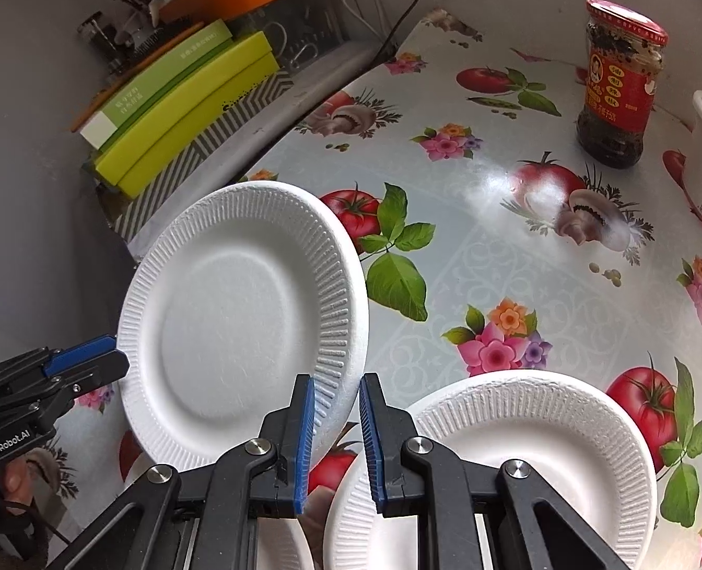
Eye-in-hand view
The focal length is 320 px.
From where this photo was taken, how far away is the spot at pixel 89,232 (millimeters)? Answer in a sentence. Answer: The camera is separated from the spot at pixel 89,232 by 777 mm.
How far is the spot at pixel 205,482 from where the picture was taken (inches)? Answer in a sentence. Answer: The camera sees the spot at pixel 205,482 at a depth of 2.5 in.
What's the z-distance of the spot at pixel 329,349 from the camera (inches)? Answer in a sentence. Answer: The spot at pixel 329,349 lies at roughly 5.2 in from the camera.
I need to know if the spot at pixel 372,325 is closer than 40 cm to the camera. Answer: yes
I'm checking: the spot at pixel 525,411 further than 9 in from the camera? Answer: no
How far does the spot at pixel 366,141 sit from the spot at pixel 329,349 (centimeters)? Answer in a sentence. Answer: The 3D distance between the spot at pixel 329,349 and the spot at pixel 366,141 comes to 21.8 cm.
